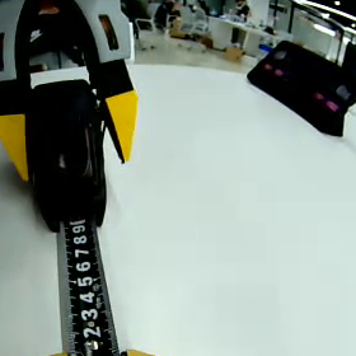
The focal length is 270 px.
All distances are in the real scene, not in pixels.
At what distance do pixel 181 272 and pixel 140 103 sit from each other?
0.235 m

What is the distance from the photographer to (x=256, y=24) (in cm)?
429.9

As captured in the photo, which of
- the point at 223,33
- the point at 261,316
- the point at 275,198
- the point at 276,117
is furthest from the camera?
the point at 223,33

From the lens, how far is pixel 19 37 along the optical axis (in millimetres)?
136

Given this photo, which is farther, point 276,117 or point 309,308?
point 276,117

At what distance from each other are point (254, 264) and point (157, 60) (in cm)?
327.5

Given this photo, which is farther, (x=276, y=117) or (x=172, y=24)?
(x=172, y=24)

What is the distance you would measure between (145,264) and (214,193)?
89mm

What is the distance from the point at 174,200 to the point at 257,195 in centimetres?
7.7

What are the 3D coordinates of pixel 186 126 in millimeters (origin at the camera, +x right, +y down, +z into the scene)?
(11, -57, 300)

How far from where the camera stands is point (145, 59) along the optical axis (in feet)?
10.150

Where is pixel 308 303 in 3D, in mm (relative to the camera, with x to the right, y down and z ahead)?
(95, 77, 156)

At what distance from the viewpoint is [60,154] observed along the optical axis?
147 millimetres

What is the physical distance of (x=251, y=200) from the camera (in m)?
0.222

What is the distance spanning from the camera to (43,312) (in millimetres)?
118

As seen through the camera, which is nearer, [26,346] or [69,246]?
[26,346]

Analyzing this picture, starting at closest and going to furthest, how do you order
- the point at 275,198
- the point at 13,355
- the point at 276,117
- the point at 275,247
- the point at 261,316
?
the point at 13,355 → the point at 261,316 → the point at 275,247 → the point at 275,198 → the point at 276,117

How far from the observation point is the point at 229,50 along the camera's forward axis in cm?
388.8

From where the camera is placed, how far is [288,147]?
1.041 feet

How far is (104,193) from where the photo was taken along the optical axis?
6.69 inches

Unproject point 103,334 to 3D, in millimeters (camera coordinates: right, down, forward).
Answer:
(-31, 73, 107)

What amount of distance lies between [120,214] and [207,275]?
0.241 ft

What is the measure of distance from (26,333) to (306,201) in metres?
0.251
